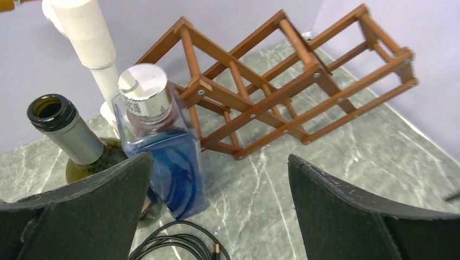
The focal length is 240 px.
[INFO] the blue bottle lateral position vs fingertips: Left by 6 centimeters
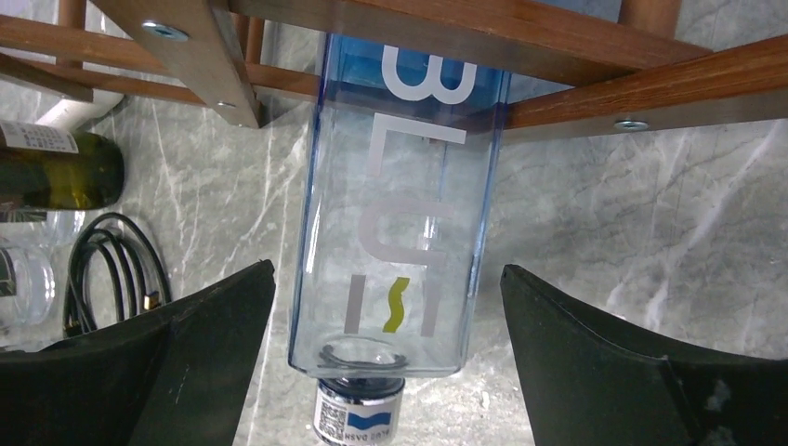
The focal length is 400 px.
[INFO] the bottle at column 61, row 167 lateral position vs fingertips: Left by 28 centimeters
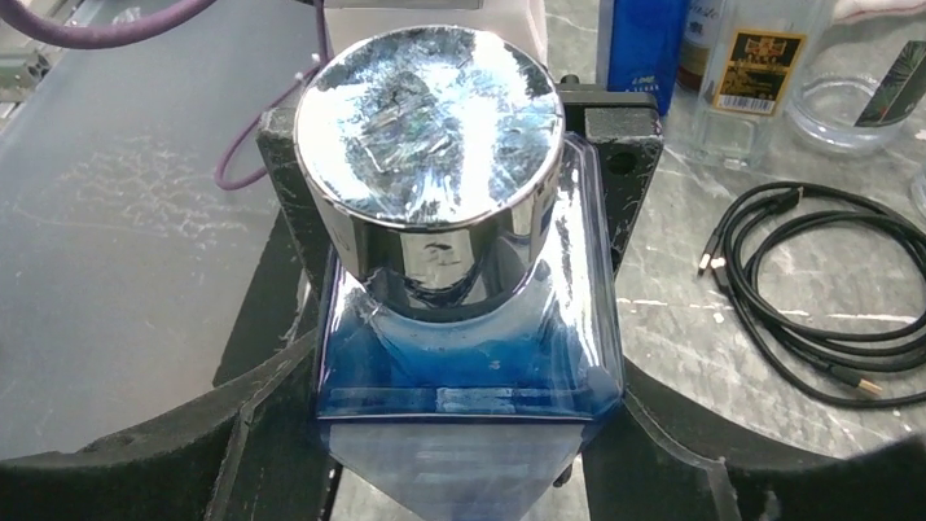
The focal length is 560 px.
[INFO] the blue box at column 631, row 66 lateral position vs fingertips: Right by 13 centimeters
